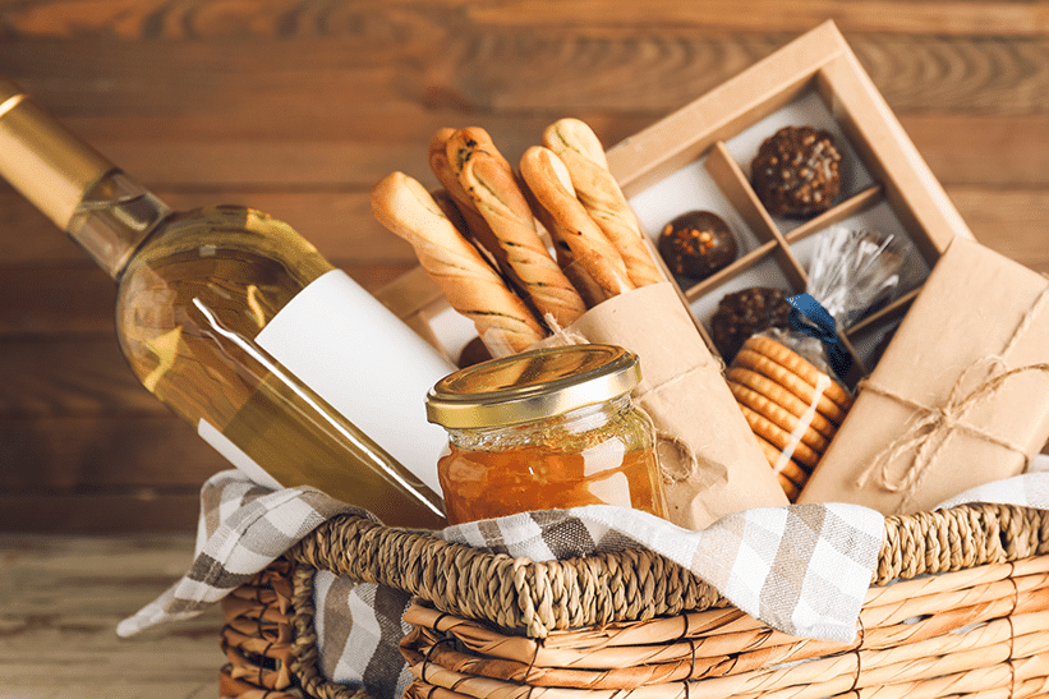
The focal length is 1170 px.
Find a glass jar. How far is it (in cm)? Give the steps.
Position in the image: (546, 433)
Opposite edges: (449, 438), (653, 431)
Size in pixels = sqrt((653 - 449)**2 + (438 - 431)**2) = 204 px
Physical size ~ 6.3 cm
Distance from the camera = focal length * physical size / size in pixels = 1170 * 6.3 / 204 = 36.1 cm
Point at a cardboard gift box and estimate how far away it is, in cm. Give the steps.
Position in the image: (765, 238)
Opposite edges: (454, 361), (888, 110)
Size in pixels = sqrt((888 - 454)**2 + (361 - 110)**2) = 501 px
Physical size ~ 23.6 cm
Distance from the camera = focal length * physical size / size in pixels = 1170 * 23.6 / 501 = 55.1 cm
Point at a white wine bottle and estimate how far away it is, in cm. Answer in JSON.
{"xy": [234, 317], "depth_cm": 45.0}
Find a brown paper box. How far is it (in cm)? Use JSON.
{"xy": [960, 386], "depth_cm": 44.0}
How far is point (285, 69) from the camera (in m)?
0.705
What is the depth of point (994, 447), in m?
0.429
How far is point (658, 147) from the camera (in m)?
0.545
